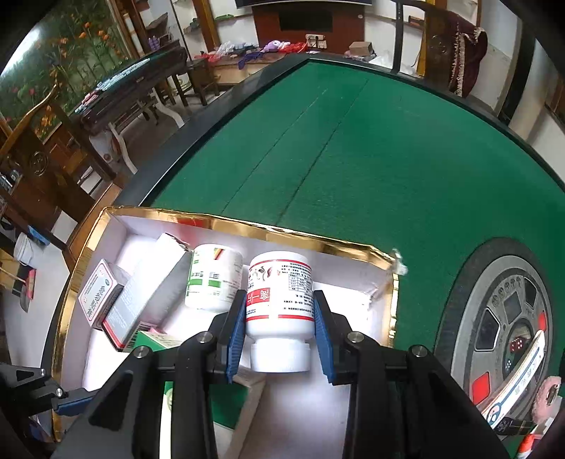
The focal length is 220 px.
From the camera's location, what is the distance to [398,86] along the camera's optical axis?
26.3cm

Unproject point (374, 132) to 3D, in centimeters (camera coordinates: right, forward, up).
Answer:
(10.5, 20.4, 11.9)

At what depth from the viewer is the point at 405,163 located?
18.0cm

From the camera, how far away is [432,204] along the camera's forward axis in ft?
0.51

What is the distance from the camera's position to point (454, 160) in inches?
6.97

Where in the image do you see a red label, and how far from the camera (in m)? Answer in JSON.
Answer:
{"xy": [257, 296], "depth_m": 0.098}

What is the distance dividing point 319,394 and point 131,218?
0.600ft

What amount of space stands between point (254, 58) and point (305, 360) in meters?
2.24

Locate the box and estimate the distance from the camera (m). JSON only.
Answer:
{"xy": [317, 243], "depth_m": 0.110}

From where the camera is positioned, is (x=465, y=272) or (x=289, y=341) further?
(x=465, y=272)

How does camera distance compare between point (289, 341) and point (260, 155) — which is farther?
point (260, 155)

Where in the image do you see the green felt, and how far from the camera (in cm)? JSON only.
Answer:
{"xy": [353, 148], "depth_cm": 19.4}

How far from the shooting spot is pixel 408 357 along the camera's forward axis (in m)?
0.06

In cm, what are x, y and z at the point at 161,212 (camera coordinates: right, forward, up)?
(-8.1, 13.4, 1.9)

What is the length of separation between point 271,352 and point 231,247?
66 millimetres

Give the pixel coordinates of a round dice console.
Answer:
(509,328)

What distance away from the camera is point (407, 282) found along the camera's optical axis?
0.431ft

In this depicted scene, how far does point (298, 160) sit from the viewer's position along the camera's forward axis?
193 mm

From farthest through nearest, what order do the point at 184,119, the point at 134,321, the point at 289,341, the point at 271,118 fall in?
1. the point at 184,119
2. the point at 271,118
3. the point at 134,321
4. the point at 289,341

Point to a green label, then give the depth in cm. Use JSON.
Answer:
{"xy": [211, 278], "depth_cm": 11.3}

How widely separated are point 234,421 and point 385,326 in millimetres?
85

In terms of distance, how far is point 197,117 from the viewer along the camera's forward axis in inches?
9.88
